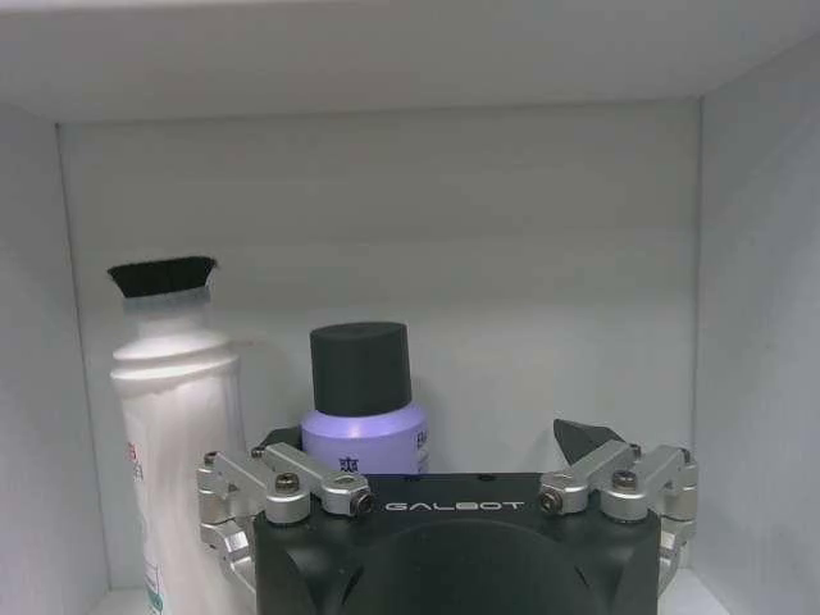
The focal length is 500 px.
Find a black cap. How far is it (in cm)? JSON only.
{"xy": [360, 358], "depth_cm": 15.8}
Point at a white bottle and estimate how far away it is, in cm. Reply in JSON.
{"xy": [174, 374], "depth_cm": 15.0}
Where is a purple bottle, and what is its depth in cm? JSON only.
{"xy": [365, 428], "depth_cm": 15.8}
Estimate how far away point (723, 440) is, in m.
0.196
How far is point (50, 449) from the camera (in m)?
0.191
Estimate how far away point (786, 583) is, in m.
0.164
